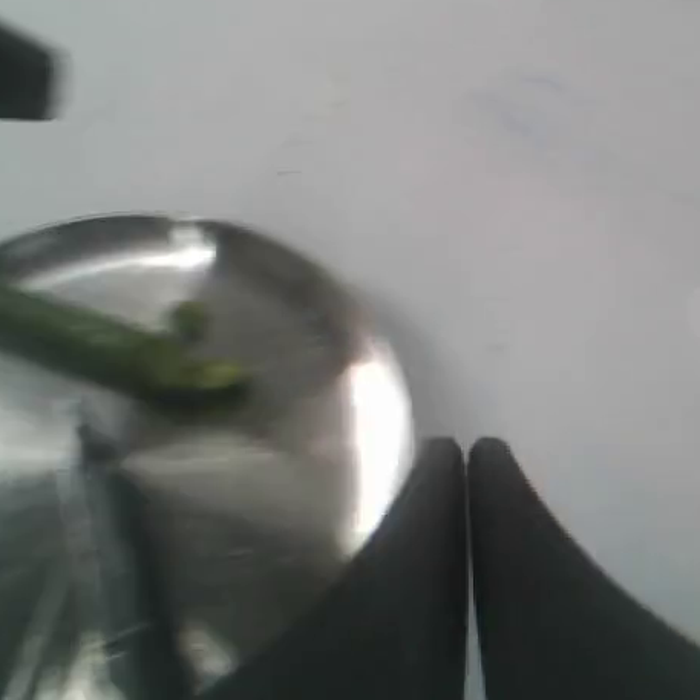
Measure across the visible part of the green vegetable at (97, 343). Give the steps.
Physical size ≈ 3.1 cm
Endpoints: (86, 378), (107, 315)
Size in pixels = sqrt((107 - 86)^2 + (378 - 315)^2) = 66 px
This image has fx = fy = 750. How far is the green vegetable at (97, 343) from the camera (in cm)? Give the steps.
Depth = focal length * physical size / size in pixels = 750 * 3.1 / 66 = 35.2 cm
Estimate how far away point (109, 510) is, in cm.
31.6
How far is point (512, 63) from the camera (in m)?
0.50
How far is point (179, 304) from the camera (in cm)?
37.8
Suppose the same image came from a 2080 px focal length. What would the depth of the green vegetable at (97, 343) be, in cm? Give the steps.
Depth = focal length * physical size / size in pixels = 2080 * 3.1 / 66 = 97.7 cm
